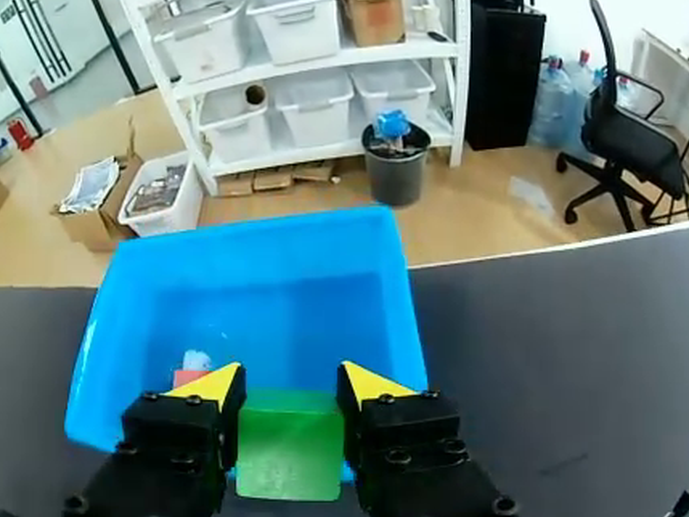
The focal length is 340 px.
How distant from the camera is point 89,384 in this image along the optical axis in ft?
0.586

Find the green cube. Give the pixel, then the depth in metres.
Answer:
(288, 445), 0.093 metres

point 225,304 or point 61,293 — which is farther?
point 61,293

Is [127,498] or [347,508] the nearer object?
[127,498]

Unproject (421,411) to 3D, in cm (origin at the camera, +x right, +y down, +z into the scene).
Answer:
(2.2, 4.1, 8.4)

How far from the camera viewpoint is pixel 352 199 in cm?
138.3

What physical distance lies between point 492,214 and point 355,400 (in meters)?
1.307

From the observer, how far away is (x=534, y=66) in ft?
3.613

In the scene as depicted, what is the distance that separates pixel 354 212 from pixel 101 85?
3.666 meters

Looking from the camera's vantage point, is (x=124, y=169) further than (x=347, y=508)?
Yes

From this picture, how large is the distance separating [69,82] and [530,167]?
4.005m

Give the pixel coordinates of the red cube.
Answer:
[187, 378]

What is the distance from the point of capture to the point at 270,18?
33.07 inches

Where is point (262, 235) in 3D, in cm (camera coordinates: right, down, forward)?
(-5.8, -1.7, 23.7)

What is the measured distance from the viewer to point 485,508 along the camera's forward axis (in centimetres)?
5.2

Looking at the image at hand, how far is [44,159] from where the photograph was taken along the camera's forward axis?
211.5 cm

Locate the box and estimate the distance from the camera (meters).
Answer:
[132,336], 0.240 meters

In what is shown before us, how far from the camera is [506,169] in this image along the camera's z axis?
1384 millimetres

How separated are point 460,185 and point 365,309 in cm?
123.2

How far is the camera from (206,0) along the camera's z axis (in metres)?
1.110
